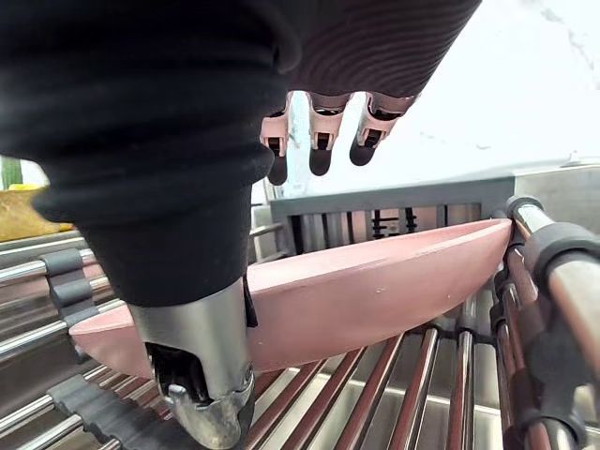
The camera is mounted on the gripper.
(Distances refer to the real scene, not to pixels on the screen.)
- the spot at (496, 264) → the spot at (529, 209) length: 4 cm.
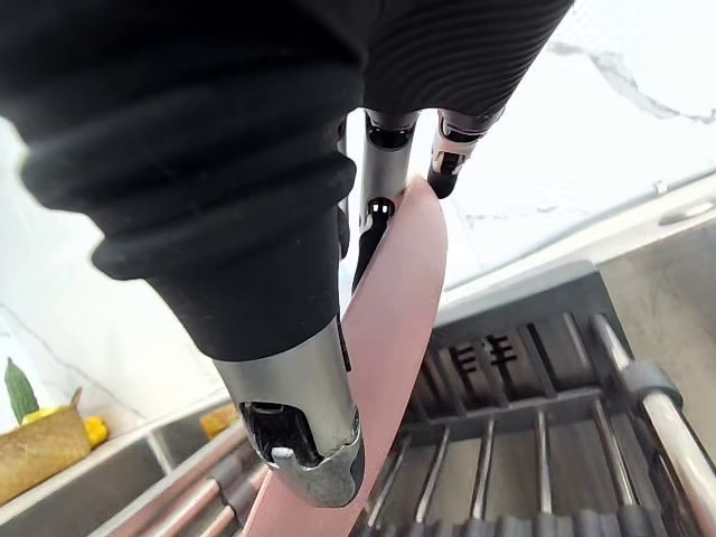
- the spot at (321, 433) → the spot at (345, 168) length: 5 cm.
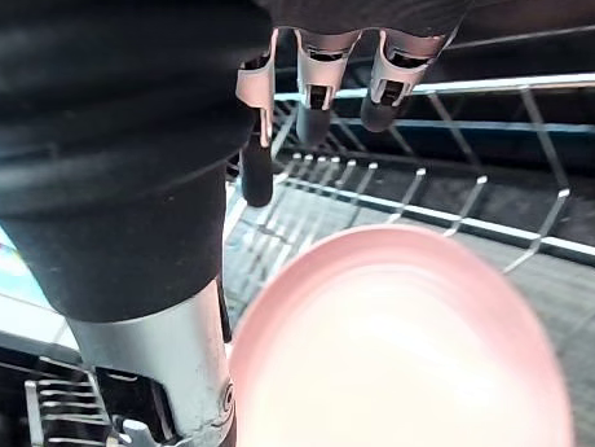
- the spot at (360, 391) → the spot at (202, 321) length: 18 cm.
